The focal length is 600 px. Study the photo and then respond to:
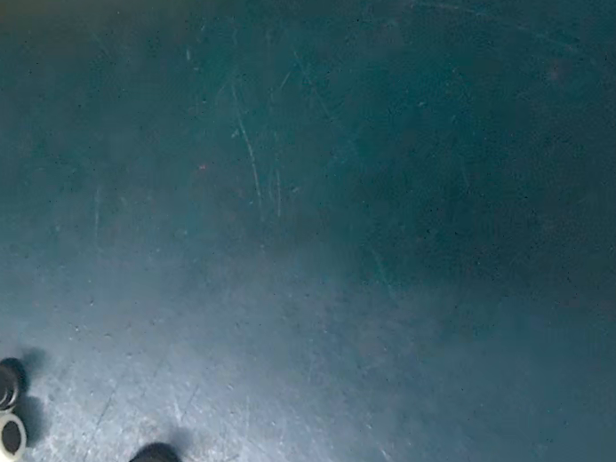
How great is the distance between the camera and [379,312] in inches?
8.28

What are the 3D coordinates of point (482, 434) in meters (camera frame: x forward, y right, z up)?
(0.209, 0.054, -0.062)

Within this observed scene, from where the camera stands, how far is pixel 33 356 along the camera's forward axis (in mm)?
213

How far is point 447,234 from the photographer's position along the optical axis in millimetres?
210

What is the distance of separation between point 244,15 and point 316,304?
0.098 metres

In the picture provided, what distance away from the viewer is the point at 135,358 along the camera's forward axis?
0.212m

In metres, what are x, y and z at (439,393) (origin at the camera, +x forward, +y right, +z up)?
(0.210, 0.041, -0.050)

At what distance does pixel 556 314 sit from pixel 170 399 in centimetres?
13.1

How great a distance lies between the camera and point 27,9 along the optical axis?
21.4 cm

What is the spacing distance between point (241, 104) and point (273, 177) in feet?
0.088

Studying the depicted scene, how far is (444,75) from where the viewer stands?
0.210m

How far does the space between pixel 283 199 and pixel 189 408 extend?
7.7cm

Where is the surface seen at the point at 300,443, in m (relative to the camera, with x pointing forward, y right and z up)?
(0.211, -0.004, -0.069)

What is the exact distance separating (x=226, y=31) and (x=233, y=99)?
0.023 m

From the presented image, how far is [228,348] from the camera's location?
212 mm

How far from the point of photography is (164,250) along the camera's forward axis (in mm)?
212

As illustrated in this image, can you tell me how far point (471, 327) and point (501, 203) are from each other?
0.039m

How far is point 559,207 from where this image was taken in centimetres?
20.9
